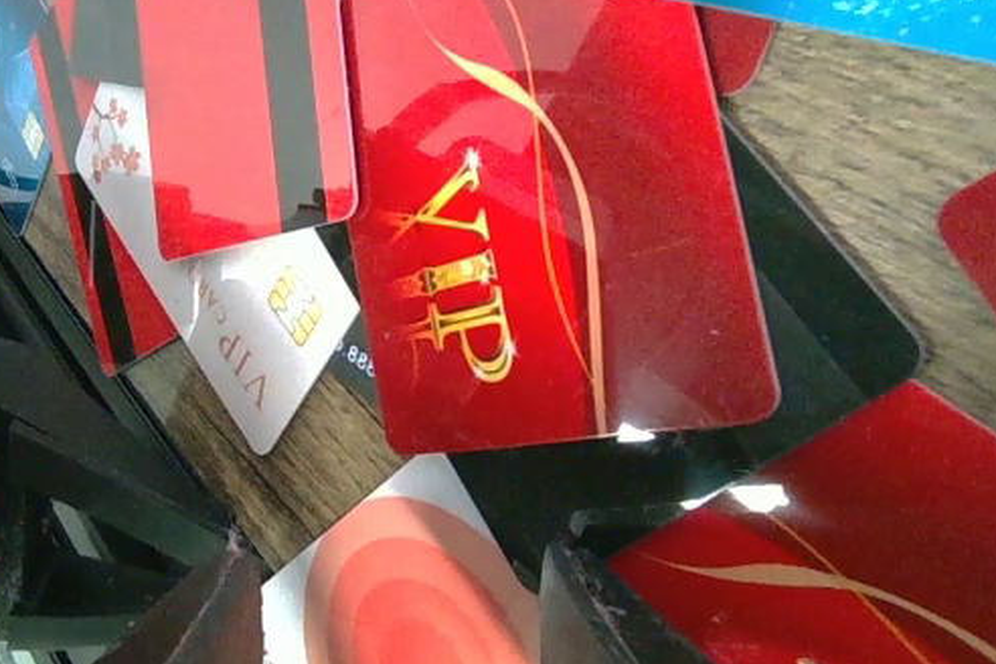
pointing at the white red-dot card seen at (x=418, y=662): required horizontal and vertical move
(A) right 3 mm, then up 24 mm
(B) right 3 mm, then down 24 mm
B
What forward advance puts the fingertips level with the white red-dot card seen at (x=418, y=662)? Give it in mm.
12 mm
